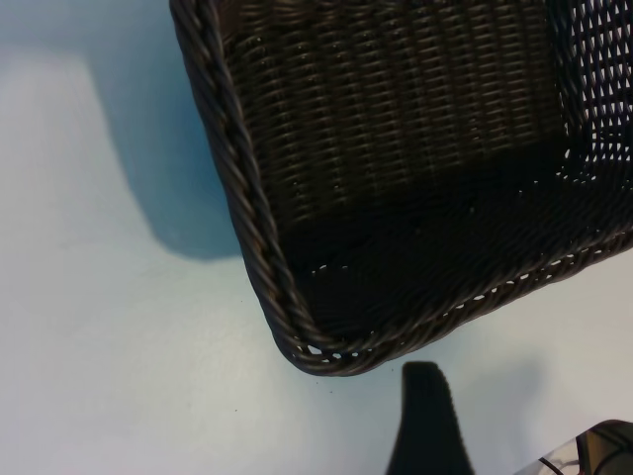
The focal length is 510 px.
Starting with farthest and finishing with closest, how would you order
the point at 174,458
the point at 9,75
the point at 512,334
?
the point at 512,334 → the point at 174,458 → the point at 9,75

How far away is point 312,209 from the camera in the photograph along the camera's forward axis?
215mm

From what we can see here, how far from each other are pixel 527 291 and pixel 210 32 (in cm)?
14.6

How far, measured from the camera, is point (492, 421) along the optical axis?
0.972 ft

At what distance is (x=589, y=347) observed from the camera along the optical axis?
32.9 cm

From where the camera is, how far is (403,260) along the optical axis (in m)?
0.211

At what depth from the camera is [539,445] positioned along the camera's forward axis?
1.051 feet

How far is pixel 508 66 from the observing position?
24.6cm

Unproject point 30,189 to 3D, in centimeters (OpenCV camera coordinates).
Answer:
(-9.9, -1.2, 17.5)

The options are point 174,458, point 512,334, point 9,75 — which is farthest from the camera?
point 512,334

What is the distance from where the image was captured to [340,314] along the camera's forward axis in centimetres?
18.1

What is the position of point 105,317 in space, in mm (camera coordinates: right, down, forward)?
(-81, 35, 193)

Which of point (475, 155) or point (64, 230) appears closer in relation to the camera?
point (64, 230)

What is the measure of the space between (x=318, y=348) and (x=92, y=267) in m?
0.090

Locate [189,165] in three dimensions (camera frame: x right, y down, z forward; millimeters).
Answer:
(-52, -23, 199)

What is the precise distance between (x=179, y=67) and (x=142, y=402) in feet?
0.429

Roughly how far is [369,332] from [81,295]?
105mm

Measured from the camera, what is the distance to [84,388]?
0.193m

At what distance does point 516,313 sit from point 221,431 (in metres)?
0.173

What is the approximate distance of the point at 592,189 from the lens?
0.237m

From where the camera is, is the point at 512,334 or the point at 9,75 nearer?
the point at 9,75

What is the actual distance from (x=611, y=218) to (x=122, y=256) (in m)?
0.195

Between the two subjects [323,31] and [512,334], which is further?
[512,334]
